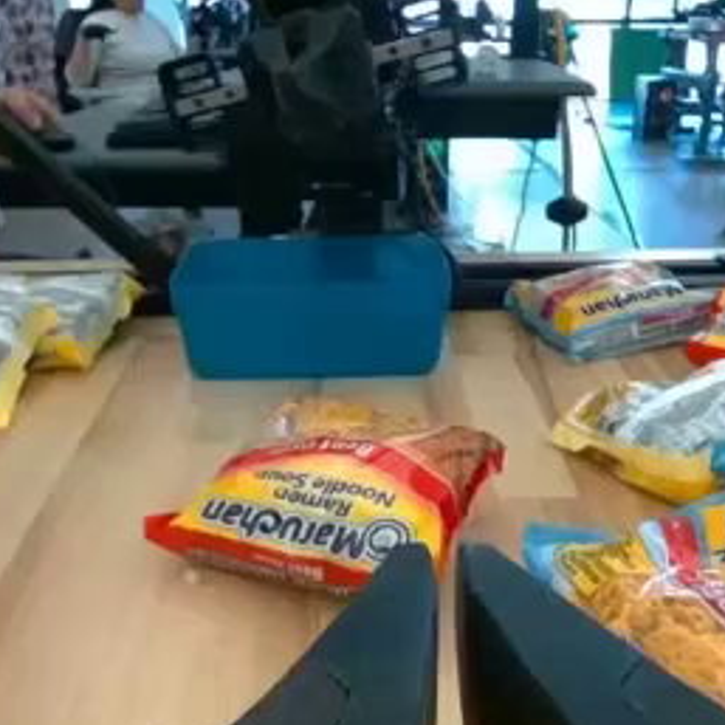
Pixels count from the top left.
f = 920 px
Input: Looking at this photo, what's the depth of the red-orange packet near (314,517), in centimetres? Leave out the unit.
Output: 37.5
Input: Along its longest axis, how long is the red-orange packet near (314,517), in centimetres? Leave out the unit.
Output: 13.8
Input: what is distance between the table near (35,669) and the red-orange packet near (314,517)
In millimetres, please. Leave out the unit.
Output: 122
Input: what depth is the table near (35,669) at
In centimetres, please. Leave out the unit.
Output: 34.8
